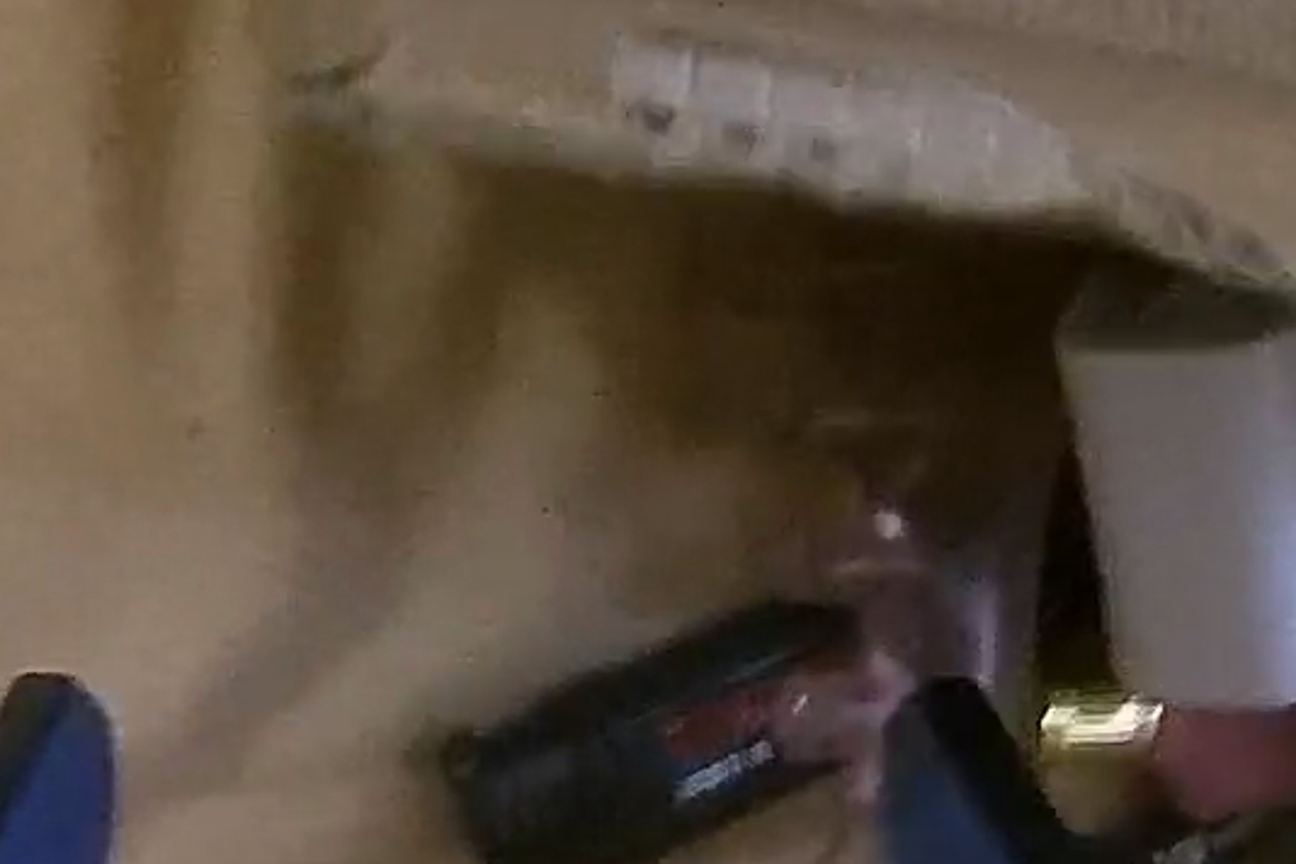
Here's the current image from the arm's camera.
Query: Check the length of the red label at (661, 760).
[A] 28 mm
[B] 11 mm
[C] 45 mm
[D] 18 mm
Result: C
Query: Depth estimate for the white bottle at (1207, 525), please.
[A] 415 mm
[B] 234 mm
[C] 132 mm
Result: C
